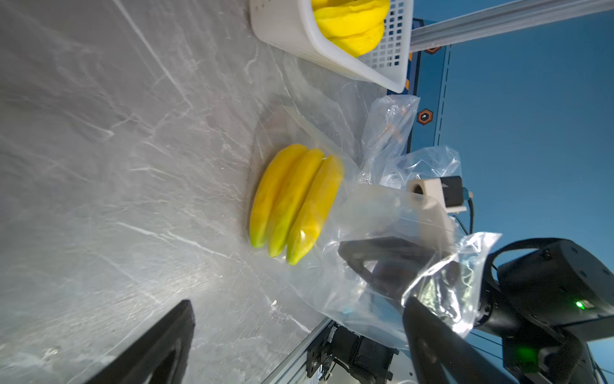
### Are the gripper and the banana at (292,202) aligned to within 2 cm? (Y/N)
N

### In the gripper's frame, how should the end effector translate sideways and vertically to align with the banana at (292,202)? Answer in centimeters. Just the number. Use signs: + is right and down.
[-1.0, 4.0]

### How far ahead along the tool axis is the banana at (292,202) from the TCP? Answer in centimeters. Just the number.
15.6

